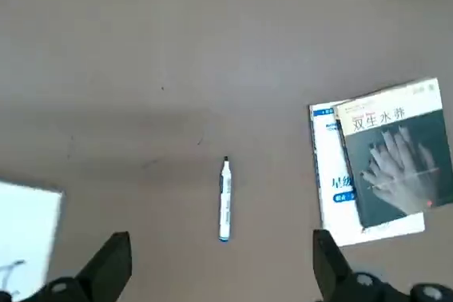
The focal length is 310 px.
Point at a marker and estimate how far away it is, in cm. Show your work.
Location: (225, 204)
Edge pixels: (224, 241), (226, 157)
Apparent size = sqrt((226 - 224)**2 + (241 - 157)**2) = 84 px
True size ~ 13.8 cm
Distance from the camera = focal length * true size / apparent size = 310 * 13.8 / 84 = 50.9 cm
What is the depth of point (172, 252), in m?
0.495
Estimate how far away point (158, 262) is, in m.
0.494
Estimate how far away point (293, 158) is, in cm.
50.2
